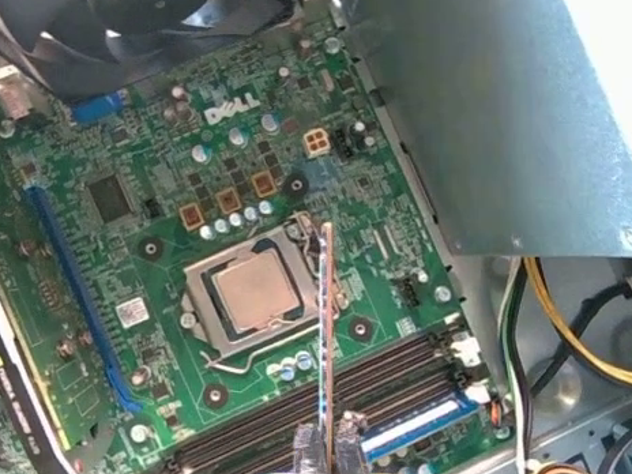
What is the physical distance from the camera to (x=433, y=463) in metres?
0.262

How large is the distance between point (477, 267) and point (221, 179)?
13.6cm

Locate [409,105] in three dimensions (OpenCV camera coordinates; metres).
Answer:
(0.042, -0.059, 0.244)

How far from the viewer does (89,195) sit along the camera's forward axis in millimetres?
249

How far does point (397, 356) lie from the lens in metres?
0.256

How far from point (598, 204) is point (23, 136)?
0.238 m

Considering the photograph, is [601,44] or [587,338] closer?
[601,44]

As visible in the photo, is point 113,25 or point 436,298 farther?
point 436,298

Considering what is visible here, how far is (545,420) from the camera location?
11.01 inches

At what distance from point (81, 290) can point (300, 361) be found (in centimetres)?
10.5

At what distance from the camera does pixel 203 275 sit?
0.248 metres

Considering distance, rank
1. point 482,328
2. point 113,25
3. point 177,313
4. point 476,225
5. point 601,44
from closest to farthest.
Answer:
point 601,44, point 113,25, point 476,225, point 177,313, point 482,328

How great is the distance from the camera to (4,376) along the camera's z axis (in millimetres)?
175

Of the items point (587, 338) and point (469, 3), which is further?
point (587, 338)

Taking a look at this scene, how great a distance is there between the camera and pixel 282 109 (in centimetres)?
26.1

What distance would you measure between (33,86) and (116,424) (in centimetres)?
15.8

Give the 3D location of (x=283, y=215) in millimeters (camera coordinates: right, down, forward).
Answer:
(-15, -10, 257)

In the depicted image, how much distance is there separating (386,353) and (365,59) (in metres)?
0.146

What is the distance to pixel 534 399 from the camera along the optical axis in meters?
0.280

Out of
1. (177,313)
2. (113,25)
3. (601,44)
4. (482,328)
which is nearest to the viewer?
(601,44)

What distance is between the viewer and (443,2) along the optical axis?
0.583 feet

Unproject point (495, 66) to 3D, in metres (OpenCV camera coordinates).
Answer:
(0.054, -0.052, 0.165)
